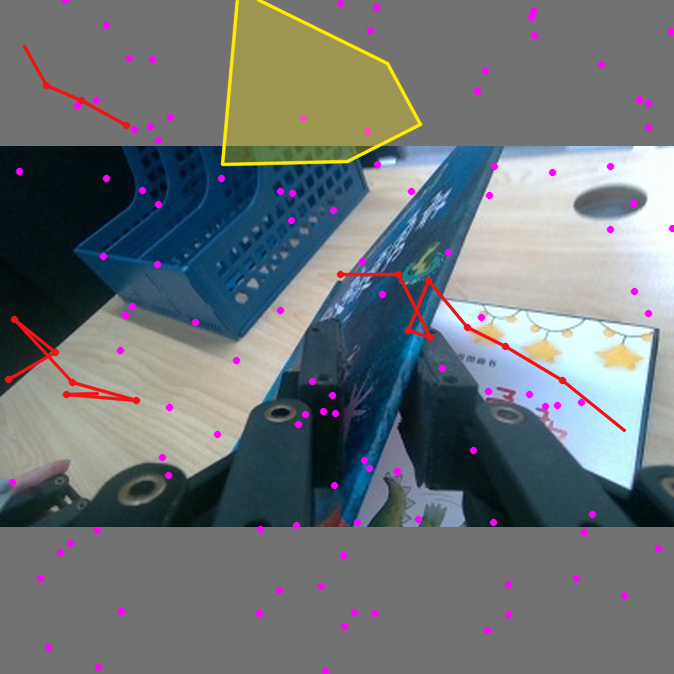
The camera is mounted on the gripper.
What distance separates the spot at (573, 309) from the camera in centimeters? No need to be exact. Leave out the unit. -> 26
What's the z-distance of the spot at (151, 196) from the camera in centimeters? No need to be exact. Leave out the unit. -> 52
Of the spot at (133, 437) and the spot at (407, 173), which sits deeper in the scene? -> spot at (407, 173)
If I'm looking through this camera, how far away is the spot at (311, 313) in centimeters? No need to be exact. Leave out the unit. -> 36
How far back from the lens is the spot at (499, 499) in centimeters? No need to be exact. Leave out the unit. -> 6
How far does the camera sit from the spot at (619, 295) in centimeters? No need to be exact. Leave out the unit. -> 25
